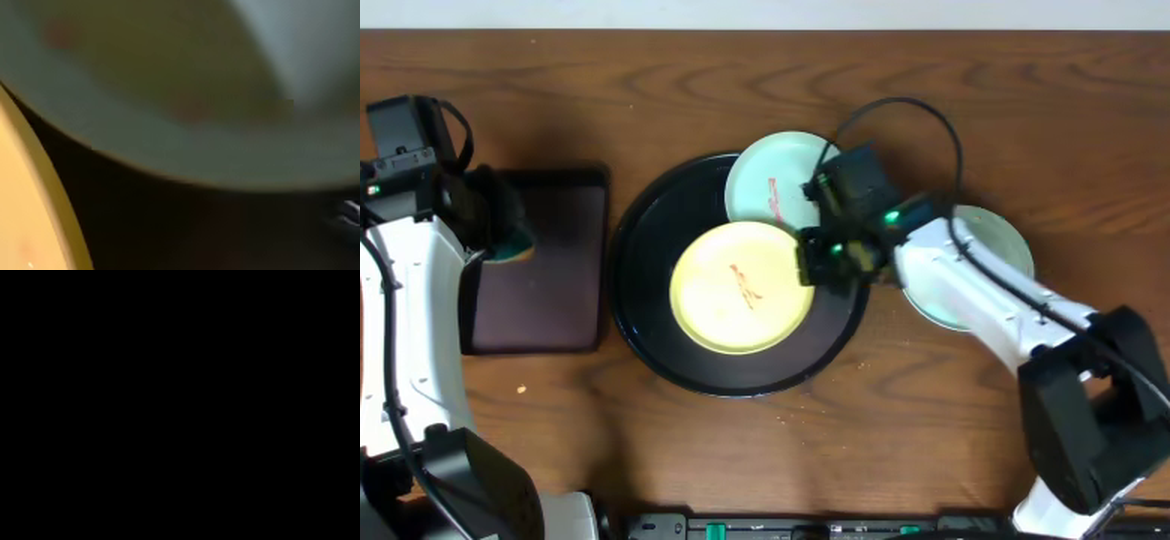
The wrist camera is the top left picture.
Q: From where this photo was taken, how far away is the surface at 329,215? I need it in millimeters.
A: The picture puts the surface at 329,215 at a depth of 140 millimeters.
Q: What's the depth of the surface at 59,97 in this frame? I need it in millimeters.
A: The camera's distance to the surface at 59,97 comes out to 145 millimeters.
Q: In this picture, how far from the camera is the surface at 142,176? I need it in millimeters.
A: Measured from the camera, the surface at 142,176 is 151 millimeters away.
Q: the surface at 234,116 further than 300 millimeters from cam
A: No
